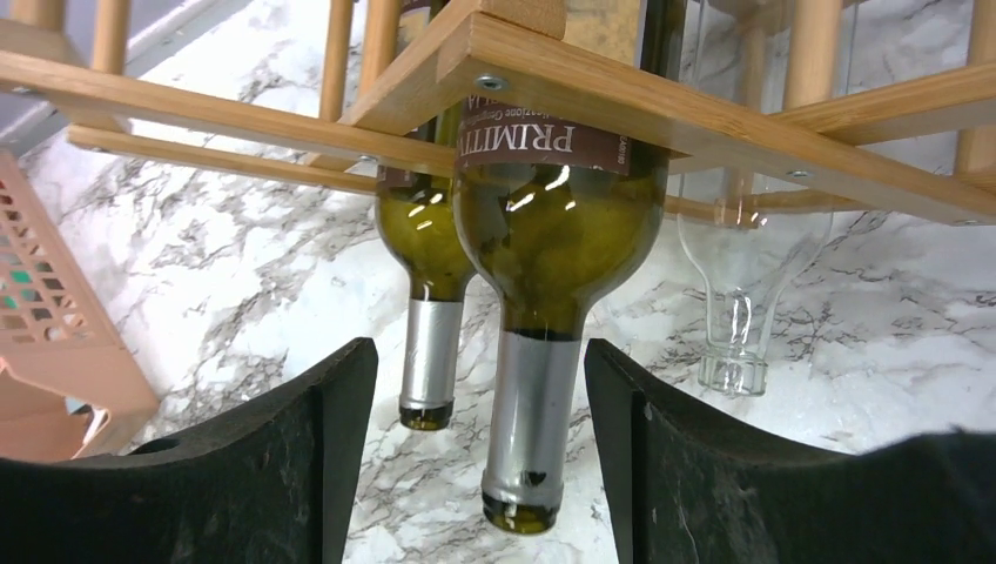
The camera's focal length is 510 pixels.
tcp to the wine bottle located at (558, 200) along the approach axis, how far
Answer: approx. 3.2 centimeters
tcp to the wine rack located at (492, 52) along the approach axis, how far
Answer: approx. 1.5 centimeters
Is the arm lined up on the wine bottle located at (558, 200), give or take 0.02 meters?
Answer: no
